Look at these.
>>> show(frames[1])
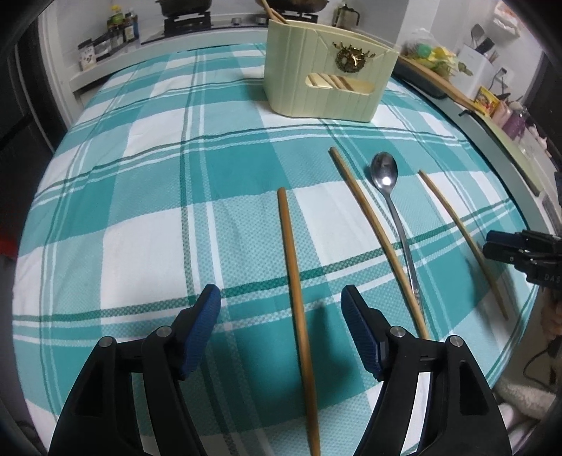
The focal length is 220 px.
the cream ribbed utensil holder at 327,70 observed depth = 0.20 meters
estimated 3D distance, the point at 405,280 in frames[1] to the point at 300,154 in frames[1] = 0.16 meters
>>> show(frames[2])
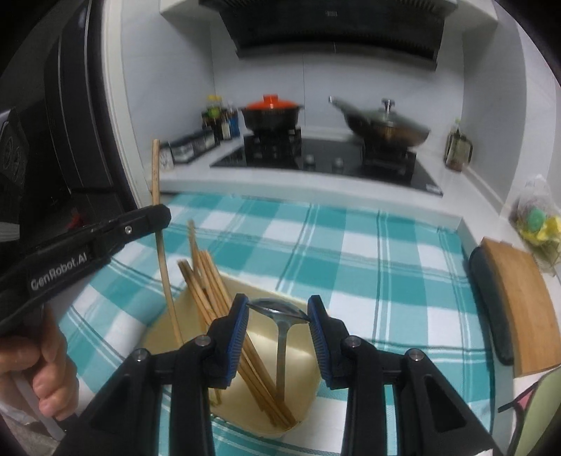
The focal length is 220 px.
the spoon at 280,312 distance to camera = 0.12 meters
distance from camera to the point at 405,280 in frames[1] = 0.15 meters
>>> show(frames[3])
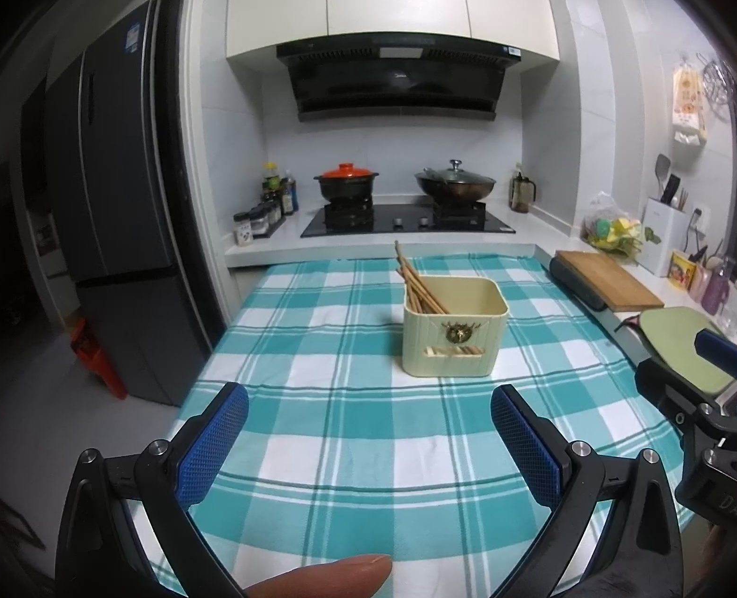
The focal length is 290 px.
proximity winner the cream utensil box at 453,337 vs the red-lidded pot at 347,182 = the cream utensil box
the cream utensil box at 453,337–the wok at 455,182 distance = 0.70 meters
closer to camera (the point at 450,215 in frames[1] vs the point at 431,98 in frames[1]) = the point at 450,215 in frames[1]
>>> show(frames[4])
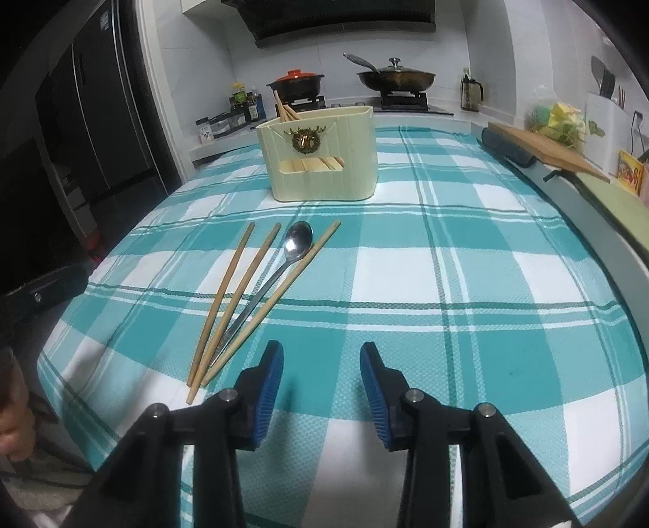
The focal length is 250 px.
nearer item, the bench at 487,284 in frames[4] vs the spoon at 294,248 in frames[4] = the bench
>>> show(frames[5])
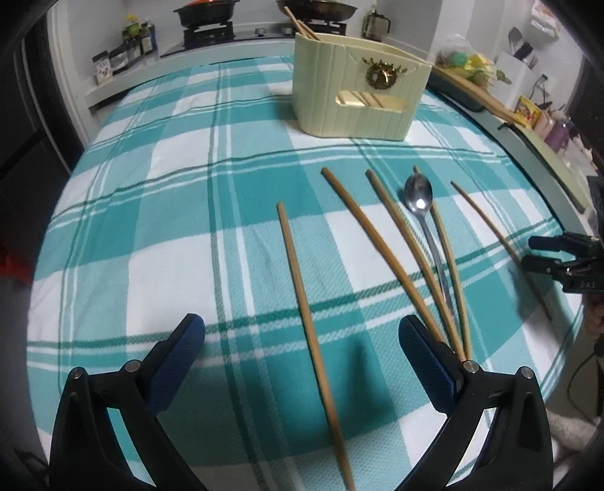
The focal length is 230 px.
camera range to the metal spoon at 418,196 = 0.20 meters
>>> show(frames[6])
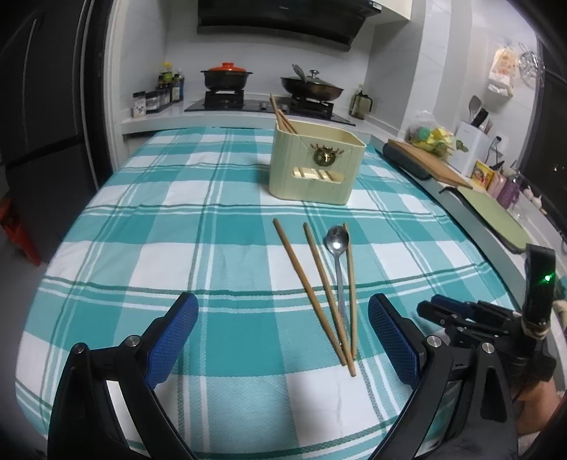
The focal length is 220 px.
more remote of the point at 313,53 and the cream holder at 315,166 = the point at 313,53
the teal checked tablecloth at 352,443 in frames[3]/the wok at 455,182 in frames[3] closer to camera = the teal checked tablecloth
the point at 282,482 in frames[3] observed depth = 0.30 meters
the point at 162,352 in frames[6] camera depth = 0.07 meters
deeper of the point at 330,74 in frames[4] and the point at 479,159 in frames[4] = the point at 330,74 in frames[4]
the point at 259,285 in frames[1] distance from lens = 0.14 meters
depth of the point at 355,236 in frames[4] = 0.27 meters
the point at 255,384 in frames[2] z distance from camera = 0.20 meters
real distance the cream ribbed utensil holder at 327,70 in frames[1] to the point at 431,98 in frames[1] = 0.45 meters
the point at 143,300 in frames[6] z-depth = 0.20 meters
